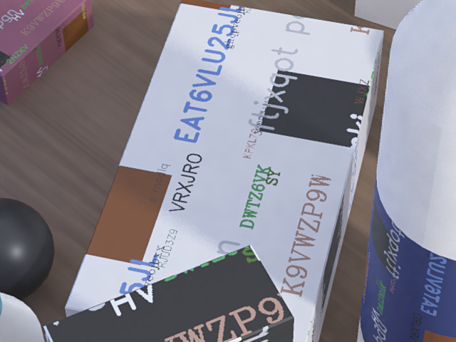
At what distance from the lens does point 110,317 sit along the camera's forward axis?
52.7 centimetres

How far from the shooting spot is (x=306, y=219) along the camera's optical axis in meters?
0.71

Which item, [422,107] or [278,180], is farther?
[278,180]

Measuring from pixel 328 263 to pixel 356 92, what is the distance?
0.11 m

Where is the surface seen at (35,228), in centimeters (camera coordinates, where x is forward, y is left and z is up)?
(72.8, 10.1, -3.0)

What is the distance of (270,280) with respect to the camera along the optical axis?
21.13 inches

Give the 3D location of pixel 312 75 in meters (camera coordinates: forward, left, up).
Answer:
(0.771, -0.047, 0.053)

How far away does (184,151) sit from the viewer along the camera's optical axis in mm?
738

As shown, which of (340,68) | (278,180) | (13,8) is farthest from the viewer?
(13,8)

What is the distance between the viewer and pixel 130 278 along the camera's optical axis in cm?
68.8

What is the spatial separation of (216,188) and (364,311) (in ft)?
0.34

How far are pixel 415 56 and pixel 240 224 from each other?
0.20 m

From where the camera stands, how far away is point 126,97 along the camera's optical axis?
2.782 ft

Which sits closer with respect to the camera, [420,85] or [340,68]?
[420,85]

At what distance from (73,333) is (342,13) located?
0.42 metres

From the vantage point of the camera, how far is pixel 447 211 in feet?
1.84

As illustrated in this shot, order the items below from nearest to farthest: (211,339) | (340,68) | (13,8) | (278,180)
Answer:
(211,339)
(278,180)
(340,68)
(13,8)

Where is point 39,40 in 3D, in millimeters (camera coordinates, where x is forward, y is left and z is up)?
(841, 114, 79)

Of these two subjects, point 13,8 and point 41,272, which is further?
point 13,8

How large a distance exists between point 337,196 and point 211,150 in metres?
0.07

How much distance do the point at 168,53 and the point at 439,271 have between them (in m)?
0.25

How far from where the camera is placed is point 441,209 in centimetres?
56.1

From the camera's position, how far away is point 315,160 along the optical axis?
0.73 m
